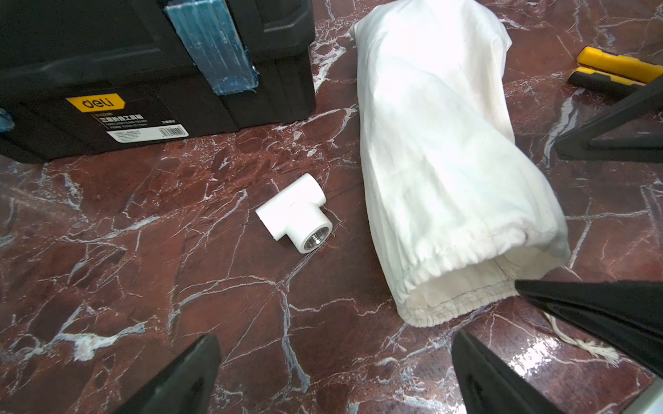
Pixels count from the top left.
Camera-to-pipe tee seen at (x=293, y=214) range?
Answer:
roughly 21.8 cm
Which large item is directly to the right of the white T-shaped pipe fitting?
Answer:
A white cloth bag is directly to the right of the pipe fitting.
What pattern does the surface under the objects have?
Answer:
It has a reddish-brown marble pattern with pale veins running through it.
farther from camera: the surface at (x=290, y=177) or the surface at (x=369, y=385)?
Answer:
the surface at (x=290, y=177)
depth of the surface at (x=99, y=14) relative to the surface at (x=414, y=204), how much more
Answer:
roughly 4.8 cm
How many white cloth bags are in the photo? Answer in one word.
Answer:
One
